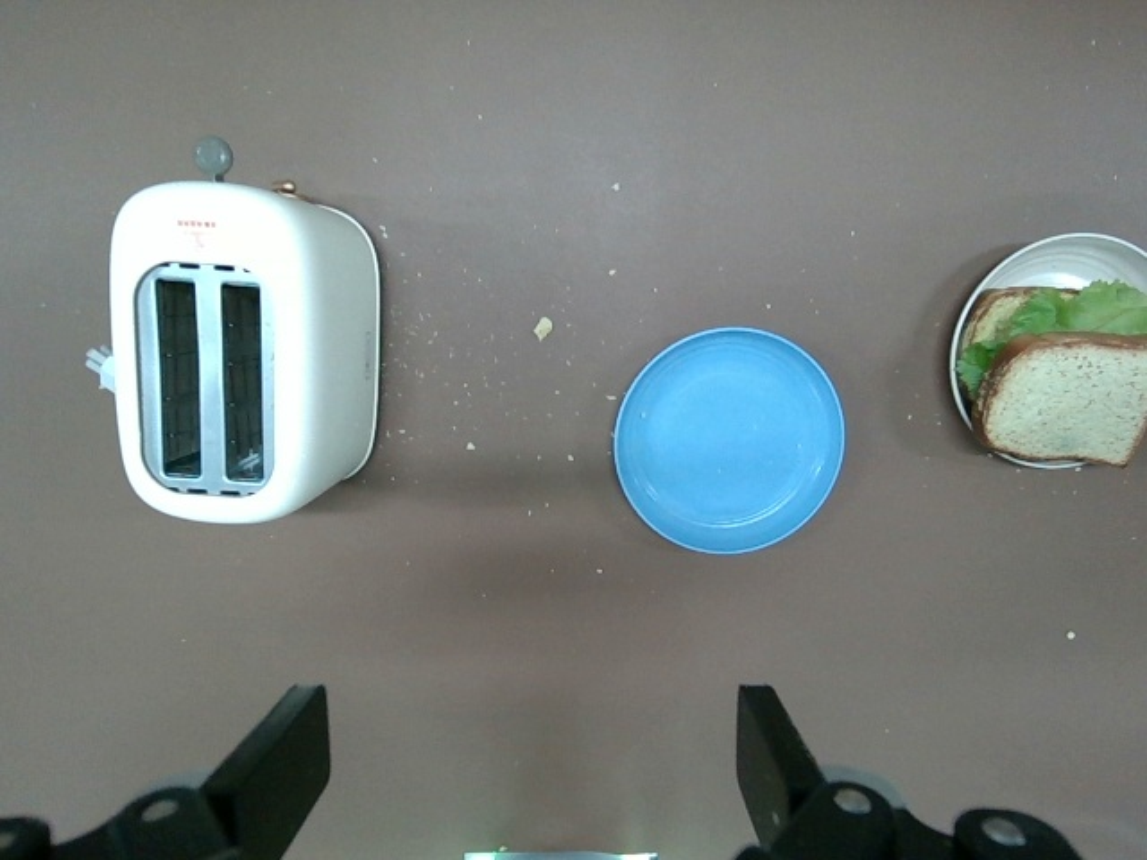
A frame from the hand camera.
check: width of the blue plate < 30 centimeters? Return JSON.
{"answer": true}
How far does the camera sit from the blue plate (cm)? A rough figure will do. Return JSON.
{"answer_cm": 61}
